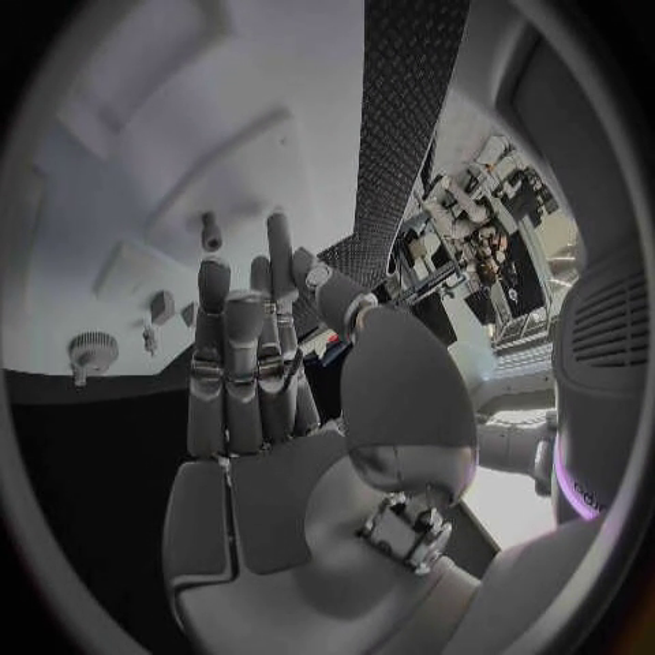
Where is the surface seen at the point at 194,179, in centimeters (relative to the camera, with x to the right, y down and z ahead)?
(-7.4, -6.8, 7.7)

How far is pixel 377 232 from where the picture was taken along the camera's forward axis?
0.271 metres

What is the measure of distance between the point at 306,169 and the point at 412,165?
0.462 feet

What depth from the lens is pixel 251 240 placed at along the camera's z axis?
0.485ft

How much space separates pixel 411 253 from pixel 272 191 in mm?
1237

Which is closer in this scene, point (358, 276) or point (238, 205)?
point (238, 205)

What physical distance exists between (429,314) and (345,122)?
4.013 ft

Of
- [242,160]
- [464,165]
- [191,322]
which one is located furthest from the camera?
[464,165]

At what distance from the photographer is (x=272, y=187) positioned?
11.3cm

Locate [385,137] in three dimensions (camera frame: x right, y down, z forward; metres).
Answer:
(0.056, -0.133, 0.122)

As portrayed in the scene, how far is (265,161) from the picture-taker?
0.306ft

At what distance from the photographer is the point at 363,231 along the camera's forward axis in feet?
0.816

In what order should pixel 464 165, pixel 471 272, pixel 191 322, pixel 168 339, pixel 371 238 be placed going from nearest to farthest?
pixel 191 322, pixel 168 339, pixel 371 238, pixel 464 165, pixel 471 272

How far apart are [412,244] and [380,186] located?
1.146 metres

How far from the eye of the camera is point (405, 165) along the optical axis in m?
0.163

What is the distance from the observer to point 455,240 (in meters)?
2.084

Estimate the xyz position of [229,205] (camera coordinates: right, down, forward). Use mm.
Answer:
(-63, -66, 105)

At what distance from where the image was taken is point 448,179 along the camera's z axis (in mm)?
1494

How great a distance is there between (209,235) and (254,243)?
0.061 meters

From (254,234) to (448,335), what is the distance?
4.131ft

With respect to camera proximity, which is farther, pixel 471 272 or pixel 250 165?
pixel 471 272

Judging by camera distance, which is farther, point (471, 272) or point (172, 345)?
point (471, 272)

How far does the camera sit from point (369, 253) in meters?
0.323
